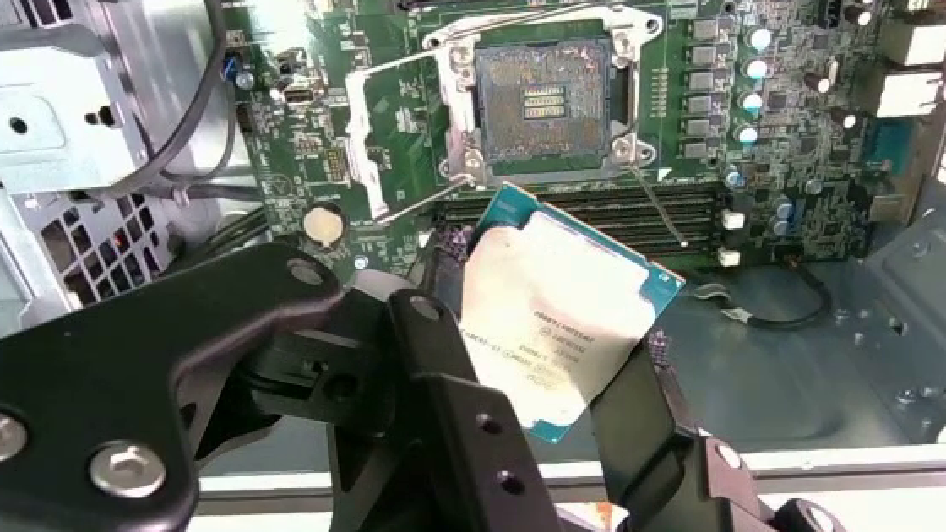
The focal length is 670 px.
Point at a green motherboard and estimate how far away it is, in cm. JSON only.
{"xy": [615, 85], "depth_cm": 29.7}
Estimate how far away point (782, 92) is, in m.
0.296
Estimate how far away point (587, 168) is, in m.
0.319
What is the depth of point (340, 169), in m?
0.324
